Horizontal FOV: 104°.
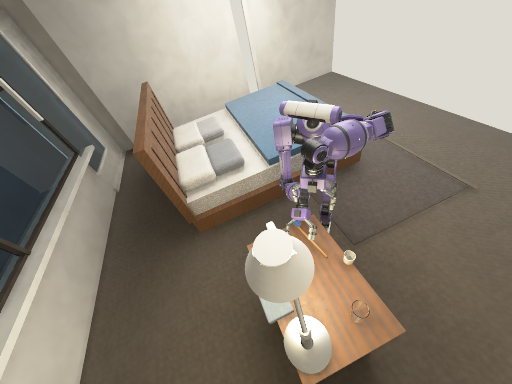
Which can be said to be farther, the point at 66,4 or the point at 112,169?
the point at 112,169

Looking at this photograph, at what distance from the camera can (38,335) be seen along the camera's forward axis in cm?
152.5

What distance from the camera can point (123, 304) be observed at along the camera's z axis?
2.030 metres

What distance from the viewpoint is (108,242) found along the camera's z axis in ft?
8.680

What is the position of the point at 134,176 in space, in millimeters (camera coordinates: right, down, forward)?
(-2185, -279, 3590)

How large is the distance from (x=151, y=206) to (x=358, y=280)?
2832 millimetres

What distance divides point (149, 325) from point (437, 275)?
2.539 meters

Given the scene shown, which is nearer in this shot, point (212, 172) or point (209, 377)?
point (209, 377)

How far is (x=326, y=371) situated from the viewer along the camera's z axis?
83.3cm

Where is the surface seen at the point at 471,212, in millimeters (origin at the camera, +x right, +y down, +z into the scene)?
(2069, 197, 1917)

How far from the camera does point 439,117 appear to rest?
2.930 m

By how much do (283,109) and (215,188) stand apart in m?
1.248

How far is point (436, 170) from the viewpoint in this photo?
2300 millimetres

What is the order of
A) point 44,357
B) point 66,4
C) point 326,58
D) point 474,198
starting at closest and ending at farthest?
point 44,357 → point 474,198 → point 66,4 → point 326,58

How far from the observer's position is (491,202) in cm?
194.1

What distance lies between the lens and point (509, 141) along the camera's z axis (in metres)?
2.380

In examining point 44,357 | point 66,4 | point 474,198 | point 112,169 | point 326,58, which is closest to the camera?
point 44,357

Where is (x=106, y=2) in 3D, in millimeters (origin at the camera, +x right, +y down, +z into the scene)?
(-2011, -2549, 2685)

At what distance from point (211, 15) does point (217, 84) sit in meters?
0.987

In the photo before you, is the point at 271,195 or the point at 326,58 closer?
the point at 271,195

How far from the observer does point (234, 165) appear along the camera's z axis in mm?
2203

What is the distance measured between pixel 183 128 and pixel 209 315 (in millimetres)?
2433

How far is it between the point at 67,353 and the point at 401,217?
3242mm
